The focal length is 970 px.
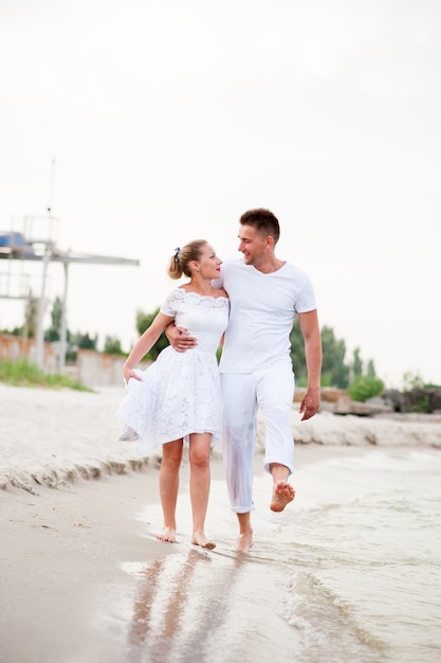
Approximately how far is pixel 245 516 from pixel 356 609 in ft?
4.82

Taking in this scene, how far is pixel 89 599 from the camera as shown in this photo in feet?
10.9

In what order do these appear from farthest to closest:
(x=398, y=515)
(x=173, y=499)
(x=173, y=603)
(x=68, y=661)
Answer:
(x=398, y=515) → (x=173, y=499) → (x=173, y=603) → (x=68, y=661)

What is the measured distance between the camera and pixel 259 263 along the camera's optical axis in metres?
5.30

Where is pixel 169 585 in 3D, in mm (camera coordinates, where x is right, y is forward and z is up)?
(-199, 3816, -993)

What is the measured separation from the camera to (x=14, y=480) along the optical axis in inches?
213

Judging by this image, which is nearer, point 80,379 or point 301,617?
point 301,617

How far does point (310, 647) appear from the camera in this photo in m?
3.25

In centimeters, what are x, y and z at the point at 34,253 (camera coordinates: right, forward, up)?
(-636, 3325, 266)

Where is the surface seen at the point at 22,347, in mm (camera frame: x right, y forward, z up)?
(-6892, 33906, -571)

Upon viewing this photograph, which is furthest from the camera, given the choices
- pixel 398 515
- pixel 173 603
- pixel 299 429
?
pixel 299 429

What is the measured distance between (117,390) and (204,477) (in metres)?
23.5

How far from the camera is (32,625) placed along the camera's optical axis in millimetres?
2930

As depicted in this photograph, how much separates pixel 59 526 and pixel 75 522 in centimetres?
25

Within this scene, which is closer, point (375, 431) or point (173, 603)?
point (173, 603)

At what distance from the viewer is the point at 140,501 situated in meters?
6.57

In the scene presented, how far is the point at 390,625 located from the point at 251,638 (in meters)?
0.76

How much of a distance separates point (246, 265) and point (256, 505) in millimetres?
2736

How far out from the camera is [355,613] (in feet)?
12.7

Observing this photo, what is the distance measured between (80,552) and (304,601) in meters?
0.95

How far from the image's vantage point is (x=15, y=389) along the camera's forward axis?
18.4 m

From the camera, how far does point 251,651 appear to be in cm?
308

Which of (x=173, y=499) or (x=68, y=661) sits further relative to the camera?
(x=173, y=499)
